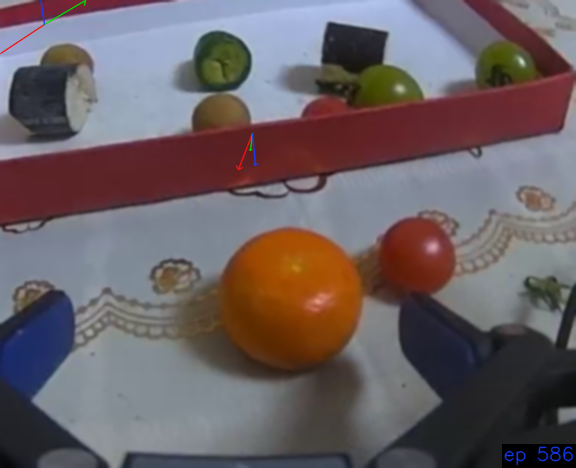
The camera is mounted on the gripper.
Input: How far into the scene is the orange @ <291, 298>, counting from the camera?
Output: The orange @ <291, 298> appears at a camera distance of 16.2 cm.
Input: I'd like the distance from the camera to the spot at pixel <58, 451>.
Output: Measured from the camera, the spot at pixel <58, 451> is 6.6 cm away.
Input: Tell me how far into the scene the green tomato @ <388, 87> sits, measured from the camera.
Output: The depth at the green tomato @ <388, 87> is 25.4 cm.
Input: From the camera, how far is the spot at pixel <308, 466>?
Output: The range from the camera to the spot at pixel <308, 466> is 6.7 cm.
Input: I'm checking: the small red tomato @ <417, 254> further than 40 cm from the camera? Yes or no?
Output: no
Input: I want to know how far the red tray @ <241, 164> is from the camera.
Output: Measured from the camera, the red tray @ <241, 164> is 23.5 cm away.
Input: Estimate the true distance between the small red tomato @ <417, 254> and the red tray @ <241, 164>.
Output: The red tray @ <241, 164> lies at a distance from the small red tomato @ <417, 254> of about 8.4 cm.
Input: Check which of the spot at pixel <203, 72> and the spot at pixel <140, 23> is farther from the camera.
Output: Of the spot at pixel <203, 72> and the spot at pixel <140, 23>, the one sitting further away is the spot at pixel <140, 23>.
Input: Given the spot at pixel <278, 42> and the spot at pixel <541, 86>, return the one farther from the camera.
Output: Ranking the spot at pixel <278, 42> and the spot at pixel <541, 86> by depth, the farther comes out as the spot at pixel <278, 42>.
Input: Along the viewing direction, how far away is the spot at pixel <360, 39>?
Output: From where the picture was taken, the spot at pixel <360, 39> is about 27.9 cm away.
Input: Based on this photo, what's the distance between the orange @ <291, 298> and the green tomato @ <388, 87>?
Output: A straight line from the orange @ <291, 298> to the green tomato @ <388, 87> would be 13.2 cm long.
